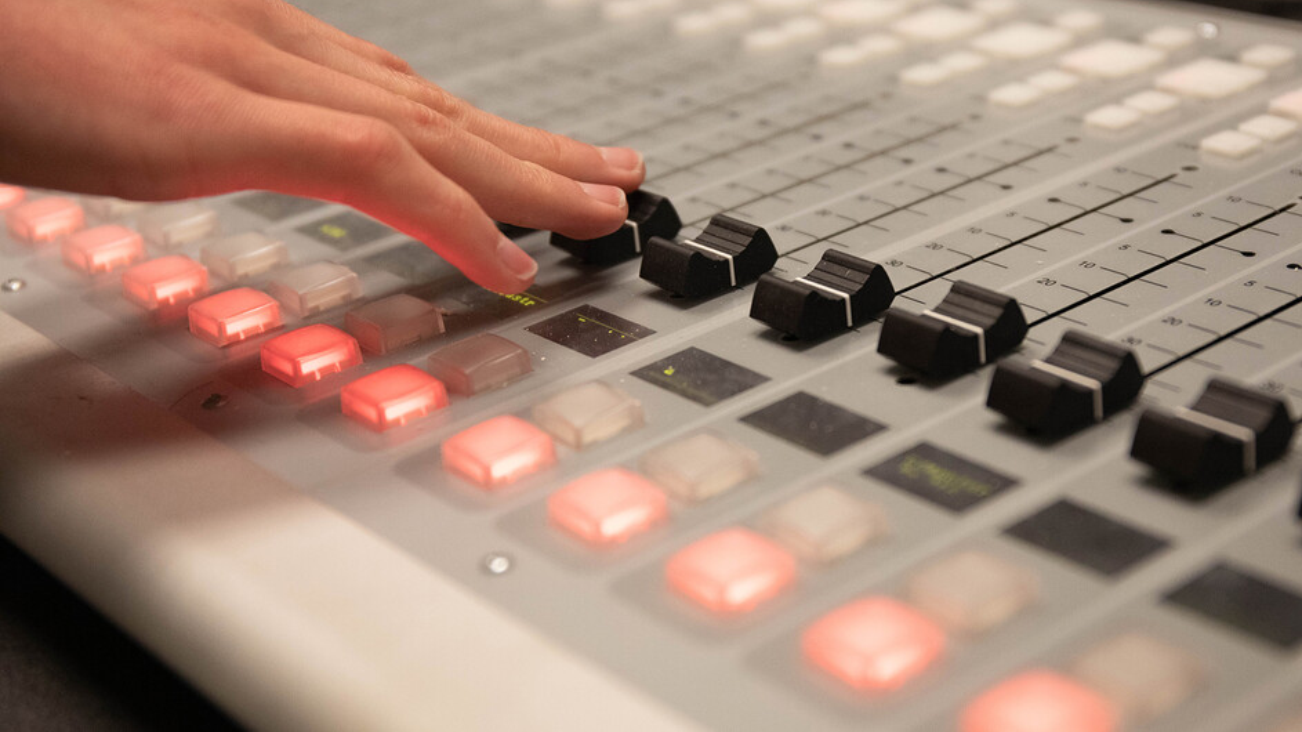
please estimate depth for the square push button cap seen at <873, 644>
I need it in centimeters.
25.8 cm
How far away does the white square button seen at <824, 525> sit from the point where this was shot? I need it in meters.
0.281 m
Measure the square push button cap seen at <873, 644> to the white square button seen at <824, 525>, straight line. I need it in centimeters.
2.7 cm
